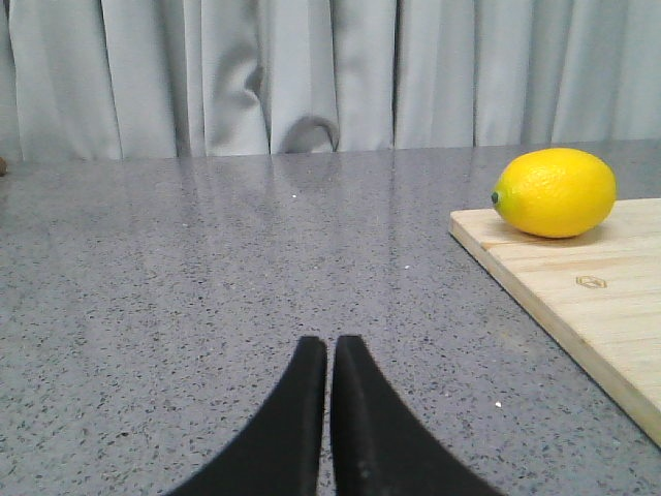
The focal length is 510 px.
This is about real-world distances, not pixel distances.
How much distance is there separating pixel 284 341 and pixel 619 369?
0.16 m

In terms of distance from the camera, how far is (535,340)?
11.12 inches

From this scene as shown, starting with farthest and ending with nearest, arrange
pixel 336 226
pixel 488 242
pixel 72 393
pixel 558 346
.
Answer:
1. pixel 336 226
2. pixel 488 242
3. pixel 558 346
4. pixel 72 393

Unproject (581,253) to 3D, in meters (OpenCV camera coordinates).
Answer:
(0.168, 0.018, 0.345)

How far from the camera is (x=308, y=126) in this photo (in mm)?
719

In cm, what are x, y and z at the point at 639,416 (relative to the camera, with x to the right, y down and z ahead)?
(13.1, 8.0, 21.8)

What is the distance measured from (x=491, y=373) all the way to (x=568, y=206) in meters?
0.14

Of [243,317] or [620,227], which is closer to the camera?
[243,317]

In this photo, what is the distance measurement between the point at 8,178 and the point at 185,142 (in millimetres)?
215

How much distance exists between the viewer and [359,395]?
8.6 cm

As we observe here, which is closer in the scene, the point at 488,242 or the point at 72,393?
the point at 72,393

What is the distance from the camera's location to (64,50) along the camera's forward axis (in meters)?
0.63

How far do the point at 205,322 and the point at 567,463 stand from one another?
0.656 ft

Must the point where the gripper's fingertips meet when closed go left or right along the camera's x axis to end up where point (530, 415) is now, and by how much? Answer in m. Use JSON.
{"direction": "right", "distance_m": 0.089}

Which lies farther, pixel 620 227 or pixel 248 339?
pixel 620 227

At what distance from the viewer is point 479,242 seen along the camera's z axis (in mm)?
367

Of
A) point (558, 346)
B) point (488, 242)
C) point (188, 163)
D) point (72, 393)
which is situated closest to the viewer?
point (72, 393)

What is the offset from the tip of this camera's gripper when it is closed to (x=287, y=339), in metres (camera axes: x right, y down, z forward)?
(-0.024, 0.030, 0.171)

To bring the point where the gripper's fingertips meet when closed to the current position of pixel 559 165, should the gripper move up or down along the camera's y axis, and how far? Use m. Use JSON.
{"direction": "up", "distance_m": 0.074}

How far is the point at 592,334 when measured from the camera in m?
0.26

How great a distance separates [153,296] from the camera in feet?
1.10

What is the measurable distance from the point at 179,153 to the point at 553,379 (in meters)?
0.59

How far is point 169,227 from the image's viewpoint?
0.45m

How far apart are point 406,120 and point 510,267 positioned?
0.45 meters

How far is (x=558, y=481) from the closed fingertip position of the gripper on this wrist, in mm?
135

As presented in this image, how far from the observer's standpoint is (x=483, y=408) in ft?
0.77

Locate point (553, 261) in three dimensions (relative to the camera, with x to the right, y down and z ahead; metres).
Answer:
(0.144, 0.023, 0.333)
